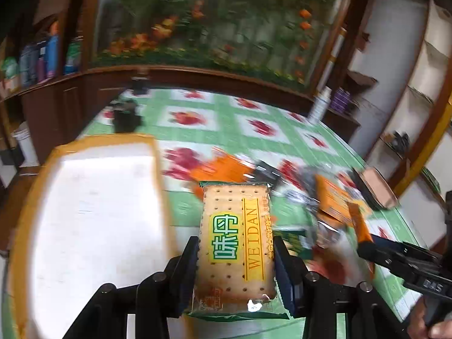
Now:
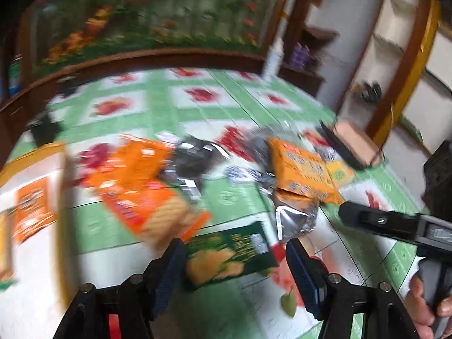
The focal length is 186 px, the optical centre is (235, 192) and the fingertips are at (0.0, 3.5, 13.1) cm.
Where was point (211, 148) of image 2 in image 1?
[278, 174]
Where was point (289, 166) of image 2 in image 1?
[330, 196]
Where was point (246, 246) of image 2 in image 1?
[297, 242]
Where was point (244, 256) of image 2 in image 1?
[297, 248]
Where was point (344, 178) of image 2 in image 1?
[363, 213]
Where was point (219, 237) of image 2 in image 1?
[281, 233]
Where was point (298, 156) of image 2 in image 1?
[335, 191]
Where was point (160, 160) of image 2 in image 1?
[244, 174]
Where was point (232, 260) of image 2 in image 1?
[290, 249]
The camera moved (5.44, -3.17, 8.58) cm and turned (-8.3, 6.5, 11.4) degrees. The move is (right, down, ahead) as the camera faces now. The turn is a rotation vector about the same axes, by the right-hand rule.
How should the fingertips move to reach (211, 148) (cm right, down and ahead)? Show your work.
Match in image 1: (278, 174)
Lens distortion: small
With the camera's turn undone = (278, 174) rotated by (8.3, -6.5, -11.4) degrees = (250, 141)
Parallax in x = 250 - 211 = 39 px
Pixels from centre = 250 - 235 = 15 px
Depth = (focal length * move right - pixels from centre * move ahead) / parallax = (186 * 5.44 - 15 * 8.58) / 39 = (1011.84 - 128.7) / 39 = 883.14 / 39 = 22.6 cm
Right of the camera = (x - centre x) * depth / focal length = (211 - 235) * 22.6 / 186 = -2.9 cm
Down from the camera = (y - centre y) * depth / focal length = (148 - 192) * 22.6 / 186 = -5.3 cm
Offset = (right, down, depth) - fingertips = (-2.9, -5.3, 22.6) - (0.0, 3.5, 13.1) = (-2.9, -8.8, 9.5) cm
If I closed now, would that point be between the fingertips? no
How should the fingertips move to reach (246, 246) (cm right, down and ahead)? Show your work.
Match in image 1: (297, 242)
Lens distortion: small
With the camera's turn undone = (297, 242) rotated by (8.3, -6.5, -11.4) degrees = (279, 203)
Parallax in y = 203 - 246 = -43 px
Pixels from centre = 203 - 192 = 11 px
Depth = (focal length * move down - pixels from centre * move ahead) / parallax = (186 * (-3.17) - 11 * 8.58) / (-43) = (-589.62 - 94.38) / (-43) = -684 / (-43) = 15.9 cm
Right of the camera: about 1.0 cm
Down from the camera: about 4.8 cm
Offset = (right, down, depth) - fingertips = (1.0, 4.8, 15.9) - (0.0, 3.5, 13.1) = (1.0, 1.3, 2.8) cm
If I closed now, would that point be between the fingertips? no
